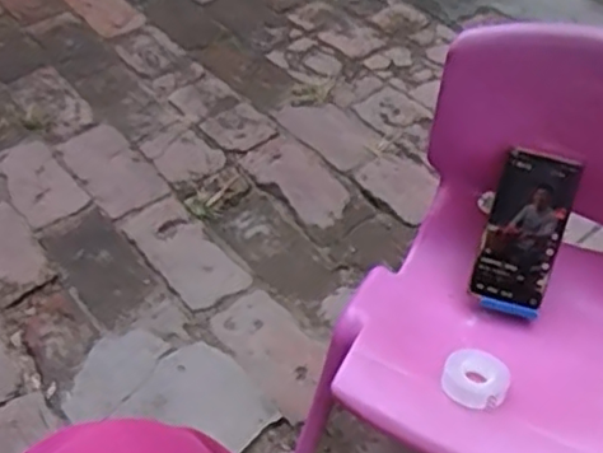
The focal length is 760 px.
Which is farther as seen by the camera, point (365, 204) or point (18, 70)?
point (18, 70)

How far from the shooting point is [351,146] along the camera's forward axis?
130.1 cm

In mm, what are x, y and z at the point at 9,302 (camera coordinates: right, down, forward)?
(-436, 113, 1128)

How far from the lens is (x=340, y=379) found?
2.381 feet

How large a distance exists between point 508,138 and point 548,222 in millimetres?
92

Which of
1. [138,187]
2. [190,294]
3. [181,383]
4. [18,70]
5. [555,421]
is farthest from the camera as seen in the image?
[18,70]

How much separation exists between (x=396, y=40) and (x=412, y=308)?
824mm

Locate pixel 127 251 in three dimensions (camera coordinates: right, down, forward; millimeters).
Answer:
(-270, 39, 1181)

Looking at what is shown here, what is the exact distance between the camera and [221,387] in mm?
1003

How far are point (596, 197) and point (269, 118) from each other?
0.711m

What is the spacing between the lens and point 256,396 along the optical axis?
0.993 meters

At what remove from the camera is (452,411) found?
707 mm

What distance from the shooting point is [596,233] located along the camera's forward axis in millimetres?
1138

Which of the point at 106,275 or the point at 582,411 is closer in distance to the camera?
the point at 582,411

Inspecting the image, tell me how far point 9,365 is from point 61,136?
469 millimetres

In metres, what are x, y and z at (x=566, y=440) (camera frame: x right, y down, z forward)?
(0.234, 0.189, 0.672)

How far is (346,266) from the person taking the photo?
1.146 meters

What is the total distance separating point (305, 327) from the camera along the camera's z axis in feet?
3.502

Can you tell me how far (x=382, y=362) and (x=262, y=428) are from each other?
0.932 feet

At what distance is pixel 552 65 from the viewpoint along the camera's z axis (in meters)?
0.697

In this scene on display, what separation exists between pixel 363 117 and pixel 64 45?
62.1 centimetres

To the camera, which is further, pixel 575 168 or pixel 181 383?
pixel 181 383

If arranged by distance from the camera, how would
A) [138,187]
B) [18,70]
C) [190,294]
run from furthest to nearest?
[18,70], [138,187], [190,294]
